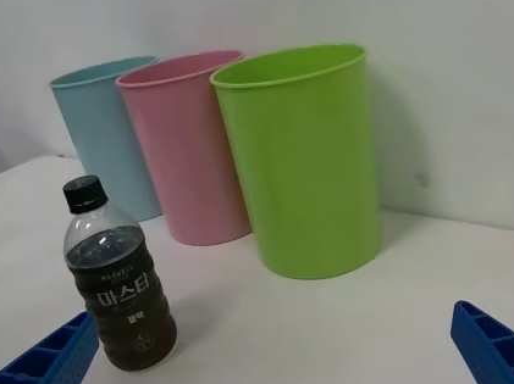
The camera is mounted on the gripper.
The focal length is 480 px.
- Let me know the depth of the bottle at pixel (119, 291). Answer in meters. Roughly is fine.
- 0.40 meters.
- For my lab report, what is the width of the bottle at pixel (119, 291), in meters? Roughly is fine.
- 0.07 meters.
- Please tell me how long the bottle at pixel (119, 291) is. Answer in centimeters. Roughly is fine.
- 19 centimeters.
